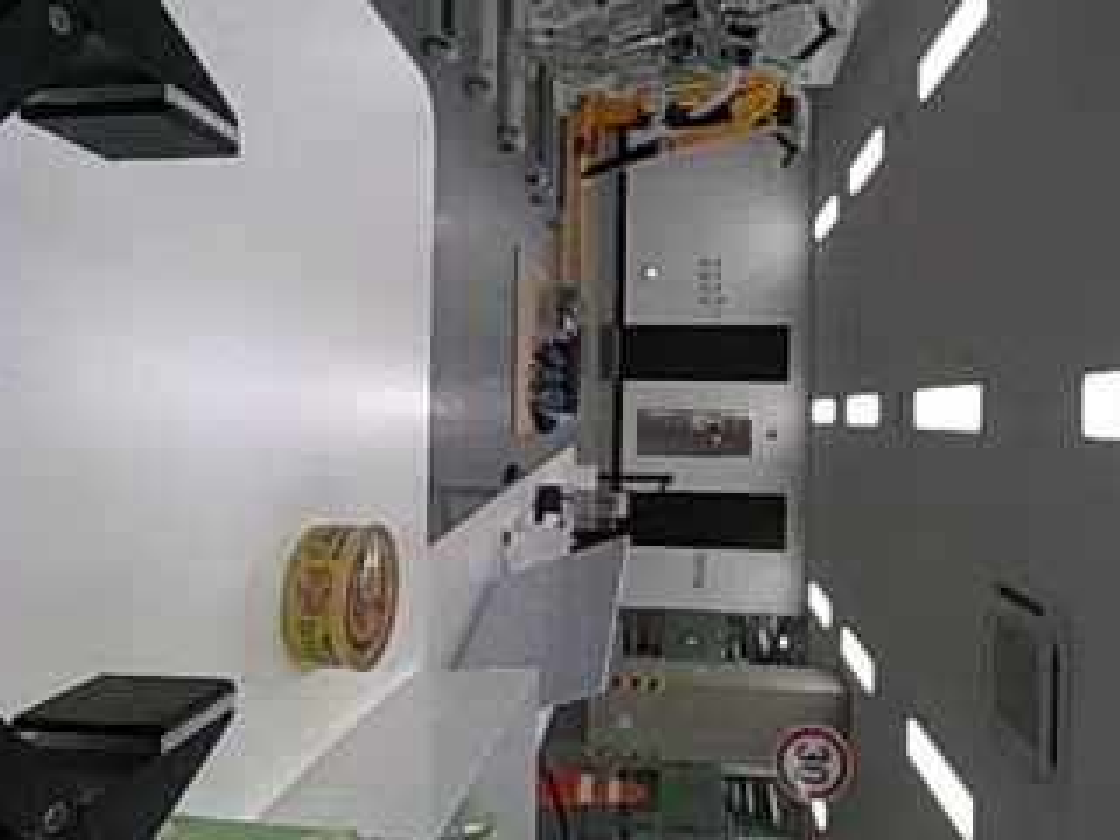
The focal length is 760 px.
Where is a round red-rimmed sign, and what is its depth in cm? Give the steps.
Location: (813, 754)
Edges: (775, 763), (852, 763)
Size in pixels = 852 − 775 = 77 px
Real size ≈ 44.9 cm
Distance from the camera = focal length × real size ÷ size in pixels = 760 × 44.9 ÷ 77 = 443.2 cm
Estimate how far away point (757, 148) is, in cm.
1032.7
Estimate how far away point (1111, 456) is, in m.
3.103
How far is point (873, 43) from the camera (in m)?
7.705
